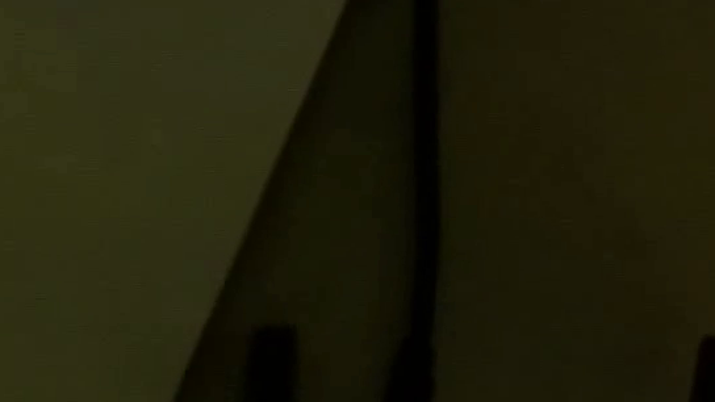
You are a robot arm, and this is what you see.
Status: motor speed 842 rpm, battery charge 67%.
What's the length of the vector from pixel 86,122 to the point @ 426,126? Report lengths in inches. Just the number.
2.1
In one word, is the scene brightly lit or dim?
Dim
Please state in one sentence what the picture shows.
The picture shows a very dark, blurry close view of plain surfaces with a slanted edge, a dark vertical strip and a few dark shapes along the bottom.
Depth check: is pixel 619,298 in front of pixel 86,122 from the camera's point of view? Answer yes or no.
No.
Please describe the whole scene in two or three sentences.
The scene is very dimly lit and has a dull olive-brown tint. A somewhat lighter area on the left is bounded by a diagonal edge, and a dark, narrow strip runs from the top to the bottom near the centre. Dark, blurred shapes rise from the lower edge, and no object can be identified with confidence.
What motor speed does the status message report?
842 rpm
